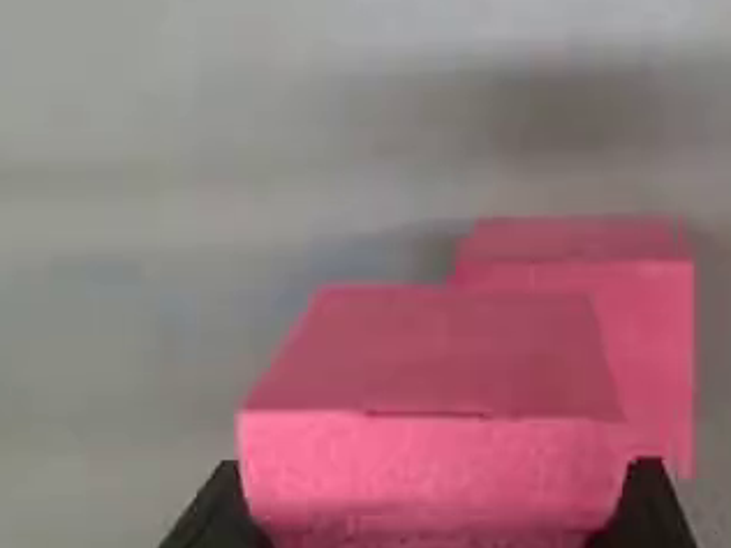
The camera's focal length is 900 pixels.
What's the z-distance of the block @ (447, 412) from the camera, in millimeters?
about 118mm
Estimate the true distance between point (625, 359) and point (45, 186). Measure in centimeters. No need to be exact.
about 20cm
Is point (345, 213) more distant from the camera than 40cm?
no
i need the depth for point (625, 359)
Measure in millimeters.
about 219mm
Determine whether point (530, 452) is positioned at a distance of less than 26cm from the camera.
yes
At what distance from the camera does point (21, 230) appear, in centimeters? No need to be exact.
about 32cm
